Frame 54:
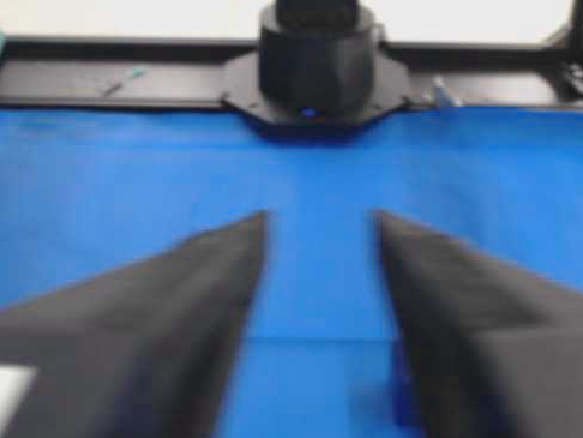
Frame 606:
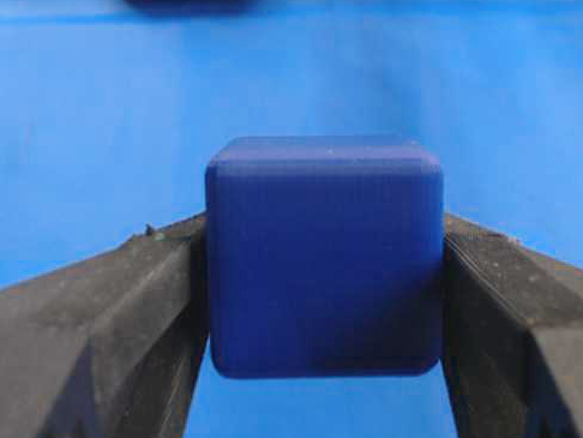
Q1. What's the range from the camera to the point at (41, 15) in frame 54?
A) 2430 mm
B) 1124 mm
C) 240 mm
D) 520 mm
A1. A

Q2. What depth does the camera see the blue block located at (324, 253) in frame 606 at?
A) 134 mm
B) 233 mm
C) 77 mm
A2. A

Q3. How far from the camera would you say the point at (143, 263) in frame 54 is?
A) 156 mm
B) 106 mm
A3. A

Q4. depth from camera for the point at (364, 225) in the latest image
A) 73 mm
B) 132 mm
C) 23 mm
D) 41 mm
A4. B

